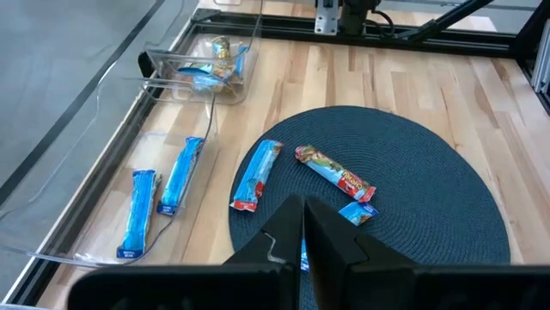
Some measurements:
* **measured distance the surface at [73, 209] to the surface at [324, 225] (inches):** 16.7
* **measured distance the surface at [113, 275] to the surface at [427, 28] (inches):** 27.9
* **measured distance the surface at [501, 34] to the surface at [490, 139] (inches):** 12.8
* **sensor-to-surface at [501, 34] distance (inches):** 24.5
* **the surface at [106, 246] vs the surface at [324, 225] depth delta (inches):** 11.1
